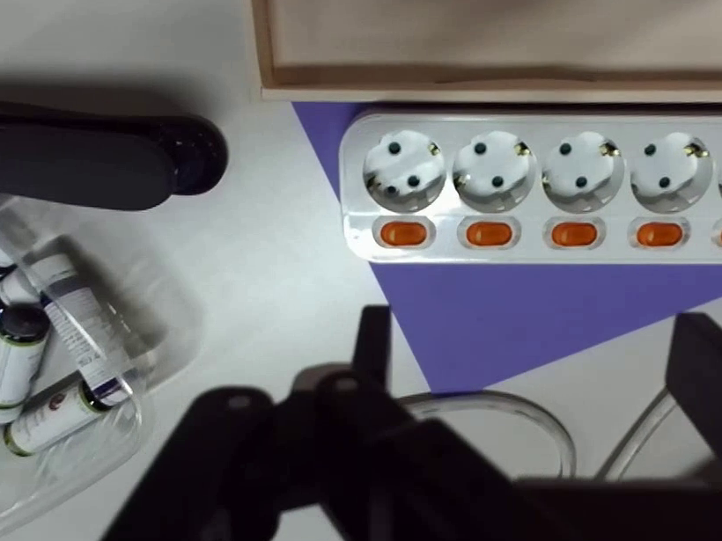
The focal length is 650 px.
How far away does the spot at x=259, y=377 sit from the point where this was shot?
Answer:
Roughly 0.391 m.
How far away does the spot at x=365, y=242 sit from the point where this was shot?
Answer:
Roughly 0.318 m.
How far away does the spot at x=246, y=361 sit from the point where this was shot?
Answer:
Roughly 0.388 m.
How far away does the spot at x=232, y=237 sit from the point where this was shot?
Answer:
Roughly 0.361 m.
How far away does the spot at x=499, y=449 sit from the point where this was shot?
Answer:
Roughly 0.402 m.
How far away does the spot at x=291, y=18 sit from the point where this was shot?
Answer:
Roughly 0.313 m.
